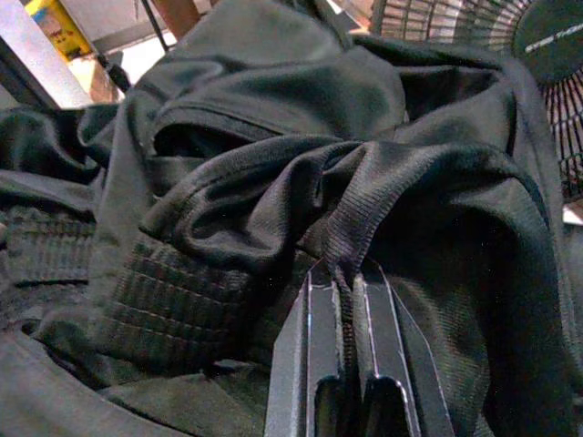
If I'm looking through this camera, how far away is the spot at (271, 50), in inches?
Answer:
Approximately 7.5 inches
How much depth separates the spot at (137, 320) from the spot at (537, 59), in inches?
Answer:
Approximately 9.0 inches
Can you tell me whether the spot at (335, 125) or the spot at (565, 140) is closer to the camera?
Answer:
The spot at (335, 125)
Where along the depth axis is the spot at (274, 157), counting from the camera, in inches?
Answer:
Approximately 4.3 inches
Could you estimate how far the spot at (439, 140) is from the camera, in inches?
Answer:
Approximately 4.9 inches
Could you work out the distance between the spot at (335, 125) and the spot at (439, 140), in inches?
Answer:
Approximately 1.4 inches
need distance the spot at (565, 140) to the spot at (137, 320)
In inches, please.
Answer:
Approximately 16.8 inches
